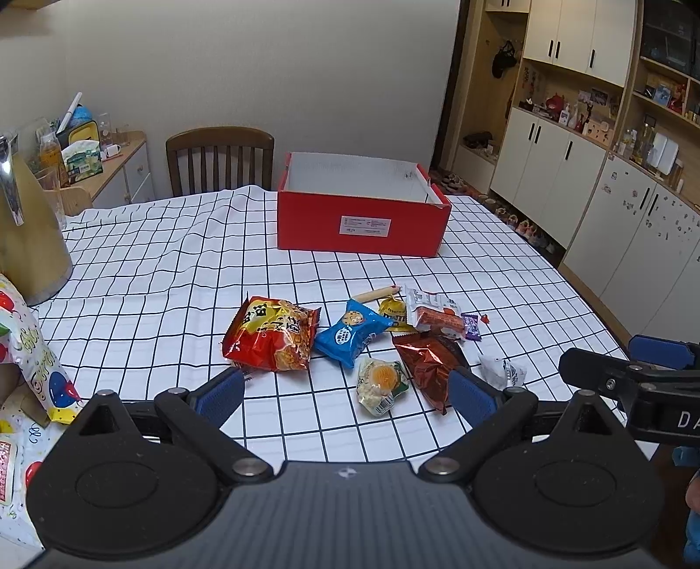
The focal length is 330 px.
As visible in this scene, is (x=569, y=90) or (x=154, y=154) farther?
(x=569, y=90)

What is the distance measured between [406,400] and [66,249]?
0.614 meters

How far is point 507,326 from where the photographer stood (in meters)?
0.461

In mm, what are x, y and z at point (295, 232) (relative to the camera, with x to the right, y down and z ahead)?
(-83, -97, 525)

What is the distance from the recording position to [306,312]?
398 mm

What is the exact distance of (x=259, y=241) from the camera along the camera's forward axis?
1.836 ft

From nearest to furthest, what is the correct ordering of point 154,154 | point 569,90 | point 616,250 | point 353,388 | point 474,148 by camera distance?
point 353,388 → point 154,154 → point 616,250 → point 569,90 → point 474,148

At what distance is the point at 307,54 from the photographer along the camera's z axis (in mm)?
1027

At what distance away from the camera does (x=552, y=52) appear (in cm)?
156.0

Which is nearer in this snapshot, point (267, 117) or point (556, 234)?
point (267, 117)

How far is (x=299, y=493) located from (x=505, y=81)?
3572 millimetres

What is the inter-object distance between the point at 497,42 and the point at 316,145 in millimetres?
2615

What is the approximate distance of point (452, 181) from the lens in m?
2.932

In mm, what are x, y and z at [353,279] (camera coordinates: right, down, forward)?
(11, -18, 507)

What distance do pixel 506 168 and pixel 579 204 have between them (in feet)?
2.662

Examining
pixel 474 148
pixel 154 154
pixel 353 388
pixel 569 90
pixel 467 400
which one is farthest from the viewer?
pixel 474 148

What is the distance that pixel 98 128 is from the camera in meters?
0.837

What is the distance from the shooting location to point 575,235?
6.153 ft

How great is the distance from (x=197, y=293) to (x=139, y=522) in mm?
442

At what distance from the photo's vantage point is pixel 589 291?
1798 mm

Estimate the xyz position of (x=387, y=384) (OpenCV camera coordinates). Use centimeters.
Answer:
(4.3, 9.5, 32.8)

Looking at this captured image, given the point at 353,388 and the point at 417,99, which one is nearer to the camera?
the point at 353,388

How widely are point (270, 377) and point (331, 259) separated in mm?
245
